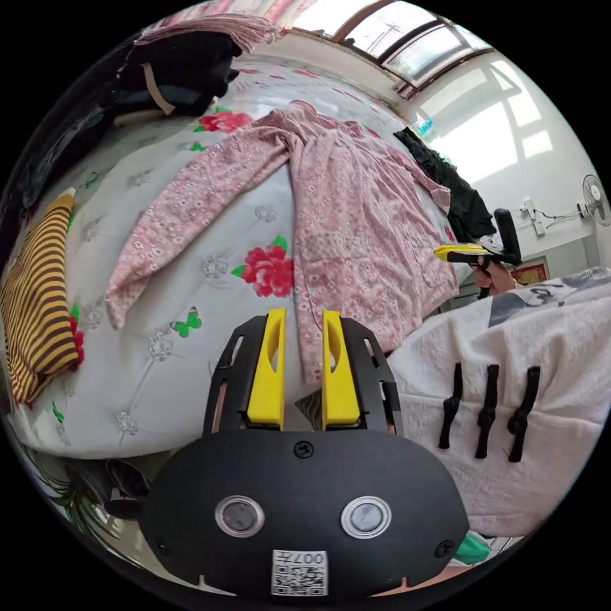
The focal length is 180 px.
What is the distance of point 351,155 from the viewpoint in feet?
1.09

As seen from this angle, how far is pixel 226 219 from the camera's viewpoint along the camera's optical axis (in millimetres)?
214

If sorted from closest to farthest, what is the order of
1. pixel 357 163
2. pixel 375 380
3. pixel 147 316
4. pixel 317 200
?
pixel 375 380 < pixel 147 316 < pixel 317 200 < pixel 357 163

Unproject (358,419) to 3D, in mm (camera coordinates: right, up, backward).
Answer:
(20, -44, -62)

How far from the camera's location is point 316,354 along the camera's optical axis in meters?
0.23

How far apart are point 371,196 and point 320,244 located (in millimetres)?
202

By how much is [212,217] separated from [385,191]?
15.49 inches

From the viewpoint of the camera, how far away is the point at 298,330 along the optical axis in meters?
0.22

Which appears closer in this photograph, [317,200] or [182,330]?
[182,330]

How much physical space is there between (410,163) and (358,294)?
0.65 meters

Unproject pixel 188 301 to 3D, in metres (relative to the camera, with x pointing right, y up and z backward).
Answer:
(-0.139, 0.010, -0.180)

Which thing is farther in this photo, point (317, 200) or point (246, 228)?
point (317, 200)

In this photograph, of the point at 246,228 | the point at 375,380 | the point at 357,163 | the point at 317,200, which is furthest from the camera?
the point at 357,163

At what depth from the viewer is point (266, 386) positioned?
0.07 metres

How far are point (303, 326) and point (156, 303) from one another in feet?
0.60

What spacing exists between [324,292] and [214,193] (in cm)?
22.0

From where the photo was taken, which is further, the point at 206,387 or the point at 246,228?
the point at 246,228

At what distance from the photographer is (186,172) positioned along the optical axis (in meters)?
0.19

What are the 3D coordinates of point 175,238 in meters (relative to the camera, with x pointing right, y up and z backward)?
(-0.168, 0.091, -0.180)

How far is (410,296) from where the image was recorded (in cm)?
31.5

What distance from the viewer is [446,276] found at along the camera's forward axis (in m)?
0.42

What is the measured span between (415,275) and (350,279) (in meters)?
0.18

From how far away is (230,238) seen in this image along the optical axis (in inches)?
8.39
